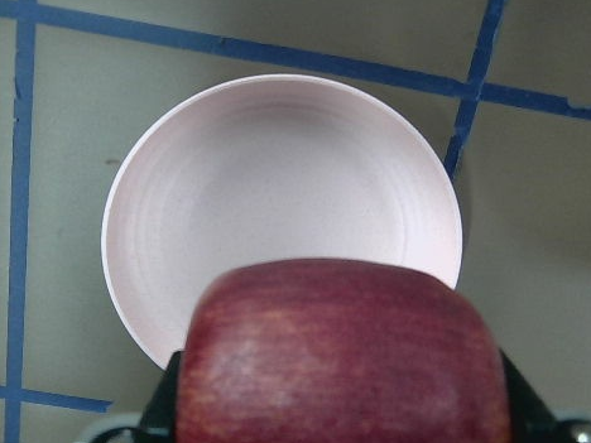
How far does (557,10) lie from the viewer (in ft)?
1.032

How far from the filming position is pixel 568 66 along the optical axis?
1.061 feet

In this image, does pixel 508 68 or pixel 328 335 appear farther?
pixel 508 68

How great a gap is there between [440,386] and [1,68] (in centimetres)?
29.6

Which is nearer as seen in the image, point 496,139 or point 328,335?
point 328,335

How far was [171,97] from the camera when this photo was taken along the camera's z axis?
12.71 inches

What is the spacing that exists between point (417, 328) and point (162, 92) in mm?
243

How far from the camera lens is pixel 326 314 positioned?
119 mm

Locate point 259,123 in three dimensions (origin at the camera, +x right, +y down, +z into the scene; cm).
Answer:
(-1.9, -5.3, 31.9)

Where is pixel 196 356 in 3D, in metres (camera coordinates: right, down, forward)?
(-0.021, 0.028, 0.123)

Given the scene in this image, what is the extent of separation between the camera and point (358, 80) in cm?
32.3

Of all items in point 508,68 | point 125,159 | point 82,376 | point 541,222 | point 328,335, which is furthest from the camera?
point 82,376

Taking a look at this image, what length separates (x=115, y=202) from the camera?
312 millimetres

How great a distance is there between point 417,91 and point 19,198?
233mm

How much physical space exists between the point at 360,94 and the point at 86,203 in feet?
0.549

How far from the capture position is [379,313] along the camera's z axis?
0.120 metres

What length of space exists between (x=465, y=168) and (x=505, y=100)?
0.140 feet

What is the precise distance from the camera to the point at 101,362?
0.373 meters

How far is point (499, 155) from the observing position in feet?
1.109

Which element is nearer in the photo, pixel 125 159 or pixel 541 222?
pixel 125 159

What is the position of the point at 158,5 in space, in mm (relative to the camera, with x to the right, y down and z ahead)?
(-71, -112, 308)

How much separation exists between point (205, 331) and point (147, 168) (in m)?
0.203

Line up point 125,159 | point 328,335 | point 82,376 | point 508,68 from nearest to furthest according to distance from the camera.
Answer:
point 328,335 < point 125,159 < point 508,68 < point 82,376
